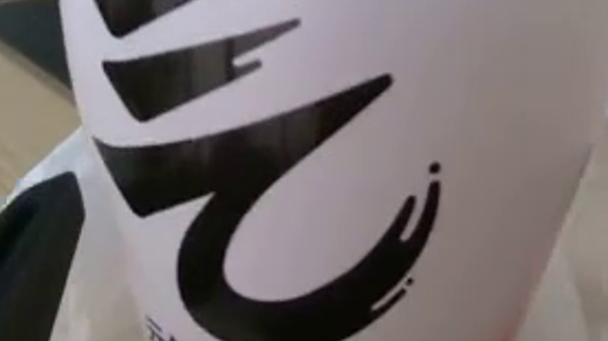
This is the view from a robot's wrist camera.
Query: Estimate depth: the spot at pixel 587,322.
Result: 23.7 cm
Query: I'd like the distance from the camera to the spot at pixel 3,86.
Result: 43.0 cm
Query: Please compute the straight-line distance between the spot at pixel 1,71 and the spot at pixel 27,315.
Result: 39.6 cm
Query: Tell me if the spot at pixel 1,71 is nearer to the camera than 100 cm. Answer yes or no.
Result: yes
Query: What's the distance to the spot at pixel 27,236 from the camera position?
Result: 9.8 cm
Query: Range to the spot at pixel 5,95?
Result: 41.7 cm
